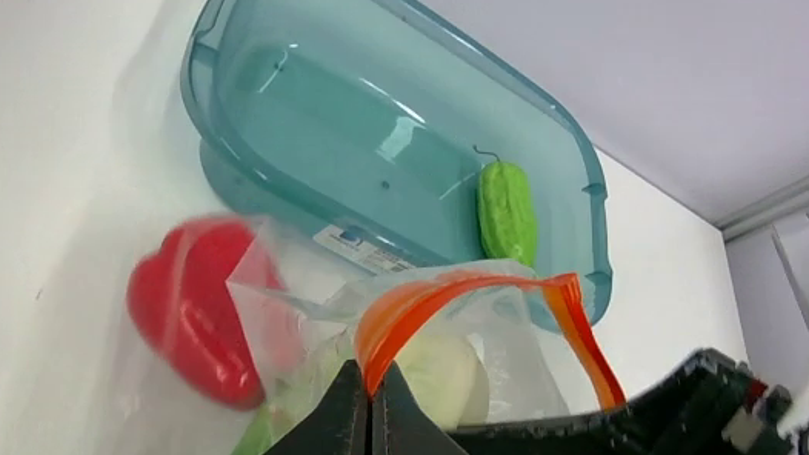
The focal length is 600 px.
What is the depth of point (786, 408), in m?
0.16
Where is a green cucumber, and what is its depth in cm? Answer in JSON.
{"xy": [506, 214], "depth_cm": 52.5}
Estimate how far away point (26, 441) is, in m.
0.31
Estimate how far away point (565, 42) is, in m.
0.66
